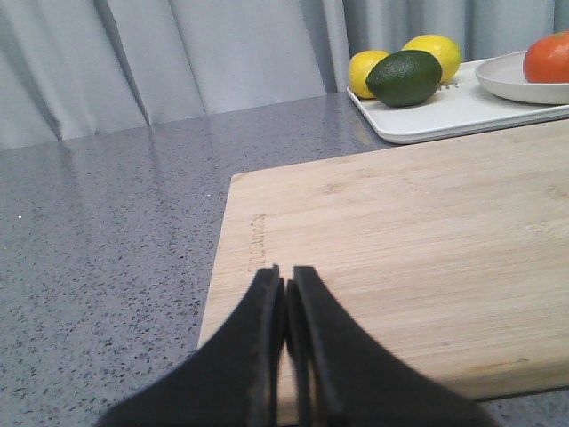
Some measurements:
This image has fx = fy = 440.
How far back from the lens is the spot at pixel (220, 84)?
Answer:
0.641m
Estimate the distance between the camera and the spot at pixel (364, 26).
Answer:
0.646m
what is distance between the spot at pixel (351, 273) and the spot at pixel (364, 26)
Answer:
0.519m
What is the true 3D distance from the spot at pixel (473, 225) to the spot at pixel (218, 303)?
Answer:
0.145m
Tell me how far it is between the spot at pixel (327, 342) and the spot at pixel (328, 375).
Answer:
0.011m
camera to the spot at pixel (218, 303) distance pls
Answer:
0.216m
